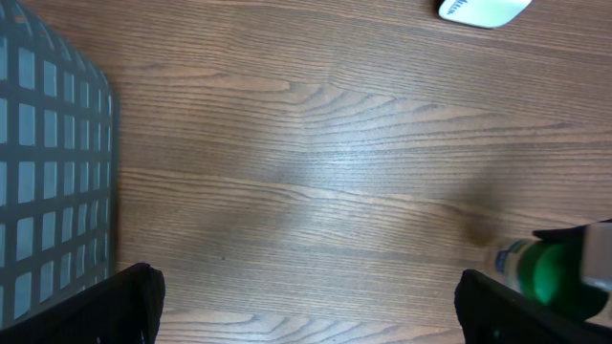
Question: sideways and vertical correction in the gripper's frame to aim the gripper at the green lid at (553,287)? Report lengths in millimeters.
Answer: right 213 millimeters, down 134 millimeters

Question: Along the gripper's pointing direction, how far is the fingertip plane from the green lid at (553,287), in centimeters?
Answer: 12.5 centimeters

